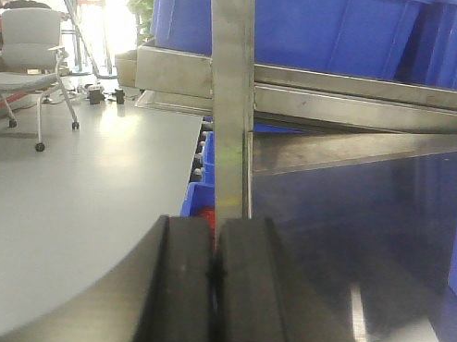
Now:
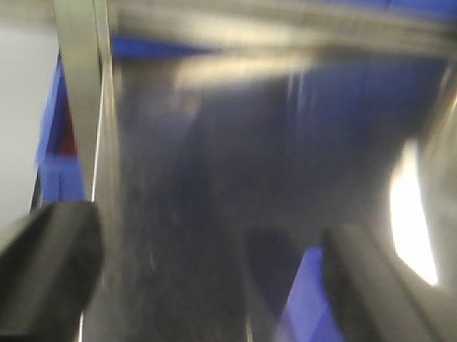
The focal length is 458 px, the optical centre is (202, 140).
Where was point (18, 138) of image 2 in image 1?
hidden
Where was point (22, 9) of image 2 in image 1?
[188, 96]
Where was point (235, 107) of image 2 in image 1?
[368, 166]
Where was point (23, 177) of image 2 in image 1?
hidden
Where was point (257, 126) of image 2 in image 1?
[393, 177]
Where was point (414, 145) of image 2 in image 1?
out of view
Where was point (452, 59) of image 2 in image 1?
out of view
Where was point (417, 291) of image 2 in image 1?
out of view
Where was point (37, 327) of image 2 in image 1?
on the gripper
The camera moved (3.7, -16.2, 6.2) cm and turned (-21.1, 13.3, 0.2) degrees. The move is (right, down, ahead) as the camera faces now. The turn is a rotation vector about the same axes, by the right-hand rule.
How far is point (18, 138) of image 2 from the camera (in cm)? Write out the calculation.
In image 1: hidden, so can't triangulate
Depth by eye ≈ 146.5 cm
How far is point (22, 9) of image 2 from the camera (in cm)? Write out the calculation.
In image 1: (188, 96)
Lens distortion: small
Corrected for the turn = (188, 96) rotated by (21.1, -13.3, -0.2) degrees = (69, -95)
Shift in y = -95 - 9 = -104 px
Pixels from centre = -95 - 140 = -235 px
Depth = (focal length * move down - pixels from centre * move ahead) / shift = (458 * (-16.2) - (-235) * 6.2) / (-104) = (-7419.6 - (-1457)) / (-104) = -5962.6 / (-104) = 57.3 cm
